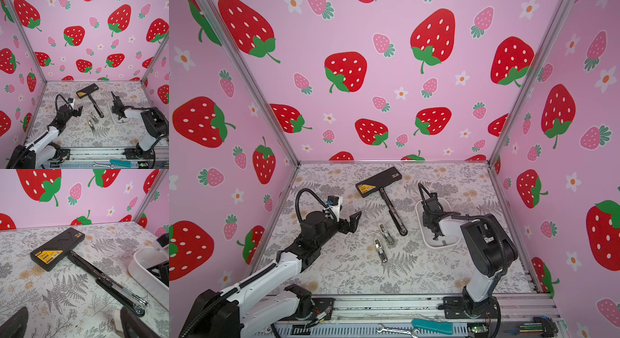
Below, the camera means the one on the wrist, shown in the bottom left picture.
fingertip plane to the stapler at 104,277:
0.180 m.
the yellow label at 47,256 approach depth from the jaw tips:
0.229 m.
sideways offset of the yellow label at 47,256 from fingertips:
0.090 m left.
